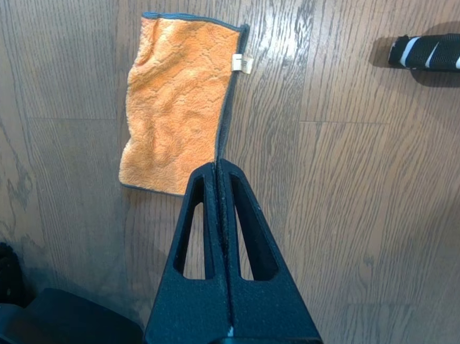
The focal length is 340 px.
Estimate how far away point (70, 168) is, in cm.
50.1
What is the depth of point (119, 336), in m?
0.529
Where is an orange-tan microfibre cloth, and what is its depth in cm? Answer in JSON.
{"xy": [181, 74], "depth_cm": 43.9}
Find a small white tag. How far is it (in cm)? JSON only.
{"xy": [242, 61], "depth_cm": 43.6}
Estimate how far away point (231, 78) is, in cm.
43.5
